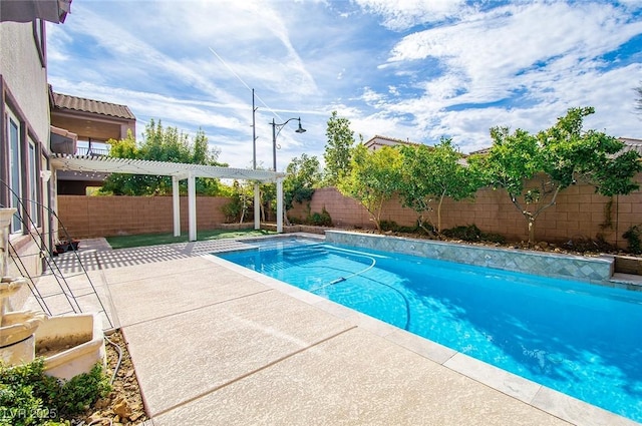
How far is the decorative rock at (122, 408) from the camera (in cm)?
226.6
